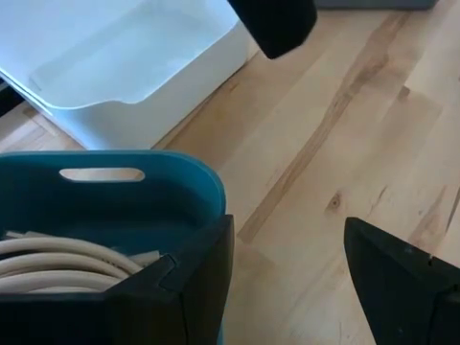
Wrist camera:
Input: Which vertical edge of the frame is not the closest one to the white bin located at (116, 57), right or left?
Options: left | right
Output: right
Input: Pulling the white bin located at (116, 57) to centre it in the picture: is the trailing edge its left or right side?
Options: left | right
Output: left
